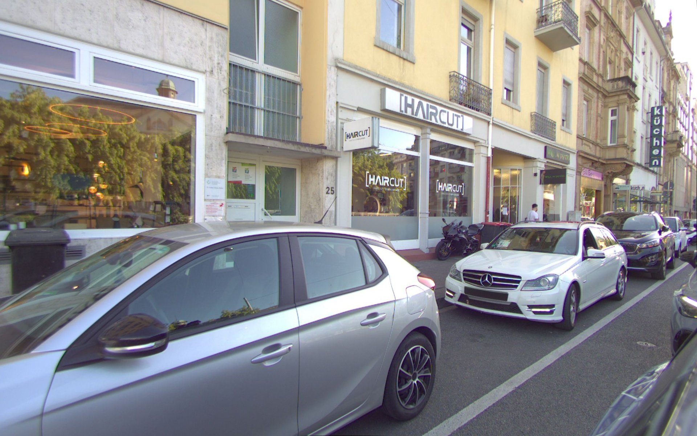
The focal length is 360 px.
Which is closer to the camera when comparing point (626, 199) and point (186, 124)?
point (186, 124)

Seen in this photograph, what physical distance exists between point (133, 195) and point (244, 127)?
5.30m

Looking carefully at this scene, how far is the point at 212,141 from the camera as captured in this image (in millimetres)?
6093

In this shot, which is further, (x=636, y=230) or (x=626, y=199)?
(x=626, y=199)

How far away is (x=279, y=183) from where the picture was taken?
9.13 m

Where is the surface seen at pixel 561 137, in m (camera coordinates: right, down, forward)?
(10.00, -3.37, 16.57)

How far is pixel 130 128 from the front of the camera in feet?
34.4

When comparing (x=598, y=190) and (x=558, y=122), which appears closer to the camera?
(x=558, y=122)

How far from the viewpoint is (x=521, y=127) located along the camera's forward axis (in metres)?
13.6

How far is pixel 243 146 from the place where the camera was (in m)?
7.01

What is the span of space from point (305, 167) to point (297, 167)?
20 cm

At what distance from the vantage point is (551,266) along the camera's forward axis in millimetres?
4894

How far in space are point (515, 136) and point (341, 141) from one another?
8.65 metres

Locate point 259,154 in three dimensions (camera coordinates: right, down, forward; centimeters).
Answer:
(-180, -121, 763)

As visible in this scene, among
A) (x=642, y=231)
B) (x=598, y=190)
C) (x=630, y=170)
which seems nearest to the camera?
(x=642, y=231)

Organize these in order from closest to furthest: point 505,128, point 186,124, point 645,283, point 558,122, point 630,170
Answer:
point 186,124 < point 645,283 < point 505,128 < point 558,122 < point 630,170

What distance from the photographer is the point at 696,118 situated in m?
52.0

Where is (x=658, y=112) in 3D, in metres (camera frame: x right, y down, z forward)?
(25.22, -7.80, 28.89)

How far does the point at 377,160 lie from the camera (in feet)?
52.7

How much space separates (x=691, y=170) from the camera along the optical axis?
4777 centimetres

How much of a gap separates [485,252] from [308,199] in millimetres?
3975

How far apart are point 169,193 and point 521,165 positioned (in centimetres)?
1371

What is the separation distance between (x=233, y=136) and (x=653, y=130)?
37.5m
